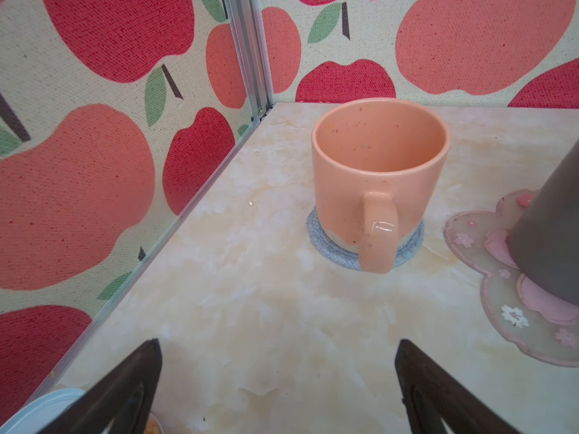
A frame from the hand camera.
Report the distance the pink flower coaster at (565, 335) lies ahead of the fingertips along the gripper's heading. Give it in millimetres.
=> 44mm or so.
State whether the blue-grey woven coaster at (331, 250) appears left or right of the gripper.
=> Right, as far as I can tell.
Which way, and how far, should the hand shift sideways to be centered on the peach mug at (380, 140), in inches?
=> Estimate: 3.5in right.
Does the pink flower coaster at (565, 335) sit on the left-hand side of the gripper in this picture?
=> No
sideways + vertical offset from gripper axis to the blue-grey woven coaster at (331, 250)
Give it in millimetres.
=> You'd move 50mm right and 42mm down.
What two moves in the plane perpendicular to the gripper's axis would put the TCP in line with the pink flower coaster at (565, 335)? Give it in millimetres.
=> Go 186mm right and 49mm down.
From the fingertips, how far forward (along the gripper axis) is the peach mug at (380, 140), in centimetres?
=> 15.3cm.
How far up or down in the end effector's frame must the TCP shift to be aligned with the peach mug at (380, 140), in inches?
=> It's 1.8in up.
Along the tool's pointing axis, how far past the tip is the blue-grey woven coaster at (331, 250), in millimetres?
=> Looks like 122mm.
